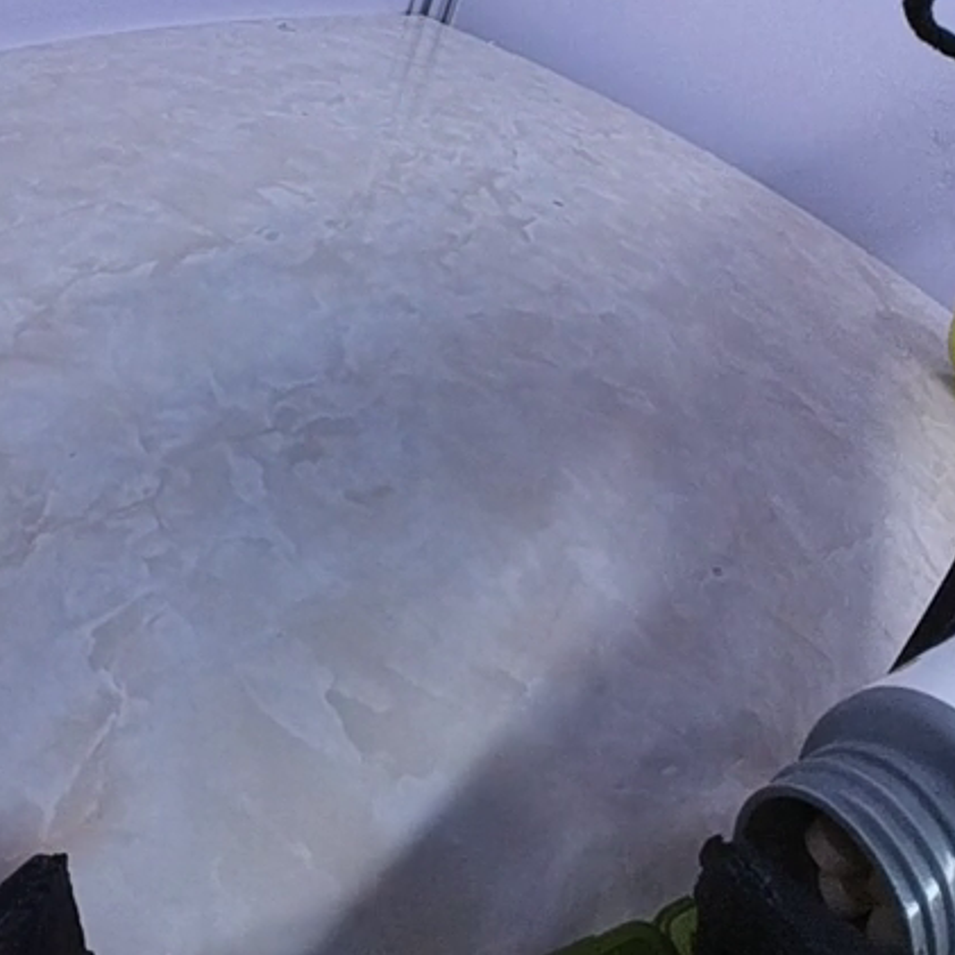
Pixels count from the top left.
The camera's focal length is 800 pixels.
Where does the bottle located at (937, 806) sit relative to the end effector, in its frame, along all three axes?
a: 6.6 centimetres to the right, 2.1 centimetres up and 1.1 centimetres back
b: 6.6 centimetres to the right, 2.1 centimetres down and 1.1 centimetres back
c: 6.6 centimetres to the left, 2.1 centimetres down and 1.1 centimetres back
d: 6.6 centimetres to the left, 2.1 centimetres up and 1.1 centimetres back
a
